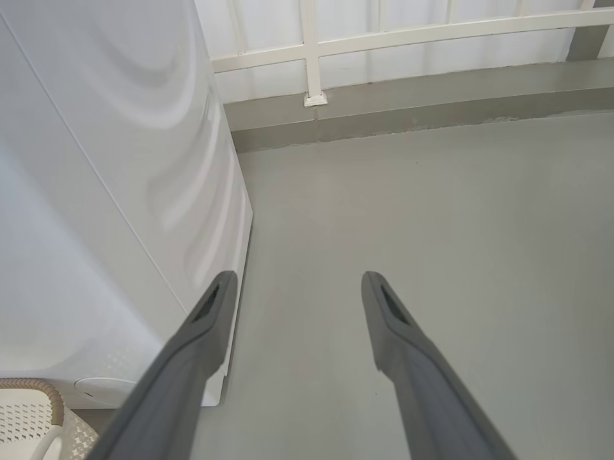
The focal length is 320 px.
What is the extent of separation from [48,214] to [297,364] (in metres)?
0.382

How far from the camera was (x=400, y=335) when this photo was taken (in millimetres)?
79

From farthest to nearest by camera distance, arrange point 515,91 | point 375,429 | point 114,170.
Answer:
point 515,91 → point 375,429 → point 114,170

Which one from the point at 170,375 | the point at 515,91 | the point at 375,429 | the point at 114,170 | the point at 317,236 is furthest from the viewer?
the point at 515,91

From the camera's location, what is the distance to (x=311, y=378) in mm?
449

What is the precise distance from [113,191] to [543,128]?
1035 millimetres

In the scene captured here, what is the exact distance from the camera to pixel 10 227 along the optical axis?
0.184m

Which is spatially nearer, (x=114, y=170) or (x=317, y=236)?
(x=114, y=170)

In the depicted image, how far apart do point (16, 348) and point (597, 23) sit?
144.1cm

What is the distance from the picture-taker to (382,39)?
0.897m

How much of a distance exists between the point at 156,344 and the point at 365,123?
0.831 m

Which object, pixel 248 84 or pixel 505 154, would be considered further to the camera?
pixel 248 84

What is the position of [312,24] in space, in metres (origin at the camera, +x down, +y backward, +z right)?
(-0.560, -0.843, 0.015)

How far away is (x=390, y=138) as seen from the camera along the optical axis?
923 mm

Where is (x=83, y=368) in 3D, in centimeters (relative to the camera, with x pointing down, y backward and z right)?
(15.2, -32.4, -24.3)

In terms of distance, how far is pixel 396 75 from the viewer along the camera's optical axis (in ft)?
3.558

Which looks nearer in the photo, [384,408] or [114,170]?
[114,170]

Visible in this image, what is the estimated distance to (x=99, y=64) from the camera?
232 mm

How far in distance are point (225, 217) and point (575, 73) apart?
113.7cm

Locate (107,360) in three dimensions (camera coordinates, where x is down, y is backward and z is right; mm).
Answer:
(134, -308, -205)

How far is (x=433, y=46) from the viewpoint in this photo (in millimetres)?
1028

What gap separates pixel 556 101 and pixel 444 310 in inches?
31.24

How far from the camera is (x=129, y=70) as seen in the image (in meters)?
0.272
